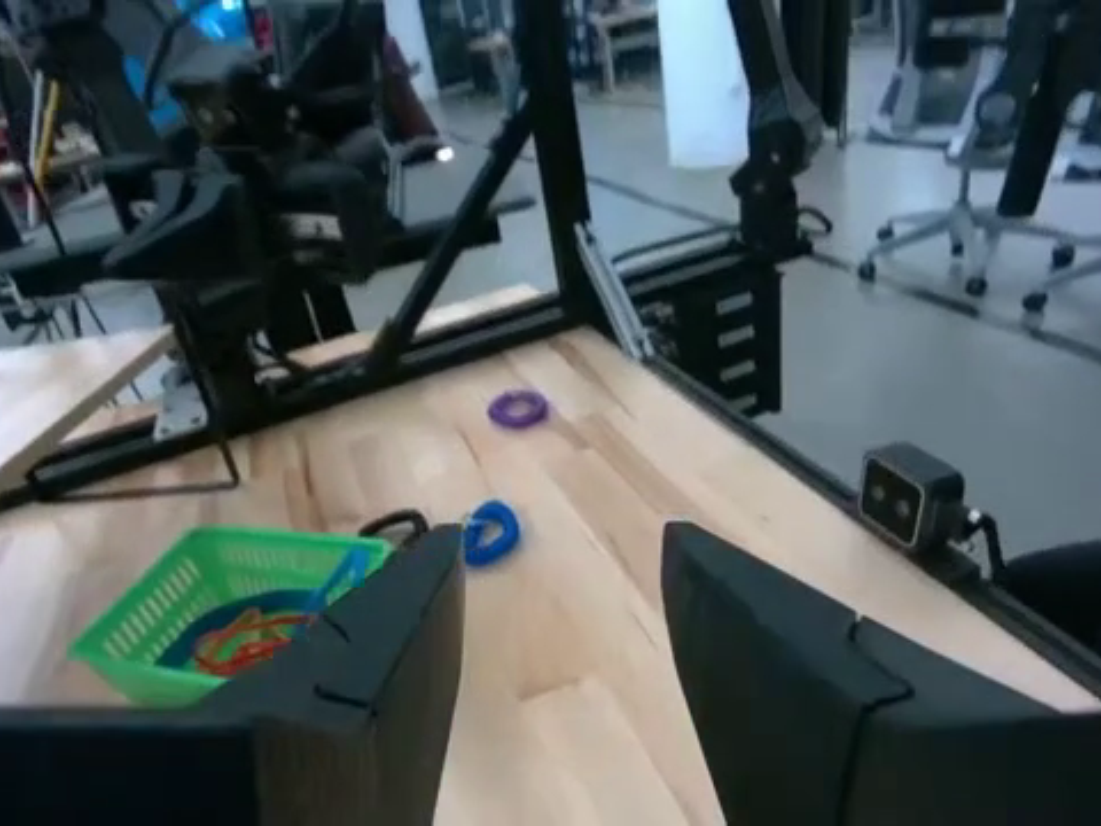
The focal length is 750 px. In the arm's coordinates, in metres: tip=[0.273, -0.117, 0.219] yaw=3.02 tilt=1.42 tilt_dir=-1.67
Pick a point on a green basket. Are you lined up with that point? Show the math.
Green basket: pixel (230, 563)
Where the gripper would land if lowered vertically: below the picture
Error right in the picture ≈ -0.228 m
Error up in the picture ≈ 0.291 m
Picture right, in the arm's axes = (cos(yaw), sin(yaw)) = (cos(3.02), sin(3.02)) = (-0.993, 0.121)
Picture up, in the arm's axes = (-sin(yaw), cos(yaw)) = (-0.121, -0.993)
Move = error right × picture right + error up × picture up = -0.228 × (-0.993, 0.121) + 0.291 × (-0.121, -0.993) = (0.191, -0.317) m
New position = tip + move = (0.273, -0.117) + (0.191, -0.317) = (0.464, -0.434) m
Distance to move = √(0.191² + (-0.317)²) = 0.370 m
Lined up (within 0.02 m)? 0.370 ≥ 0.02, so no
